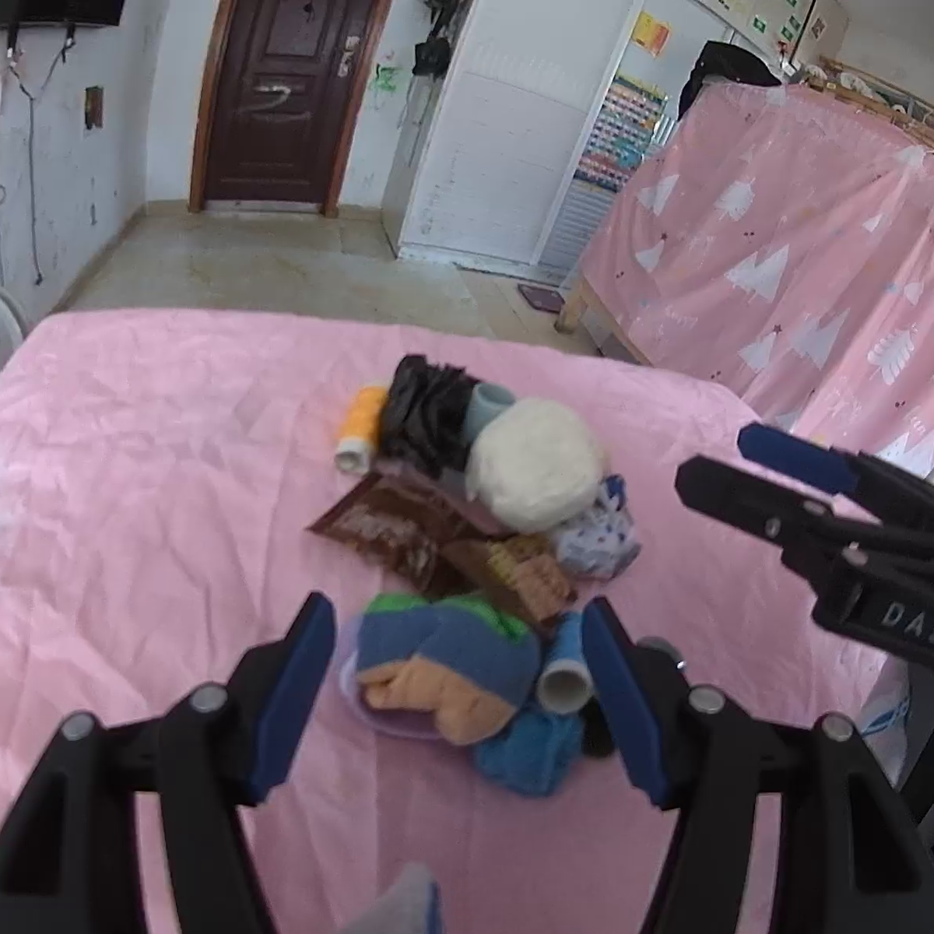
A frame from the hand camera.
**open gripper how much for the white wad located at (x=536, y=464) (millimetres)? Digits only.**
50

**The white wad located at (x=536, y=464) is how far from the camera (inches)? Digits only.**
6.8

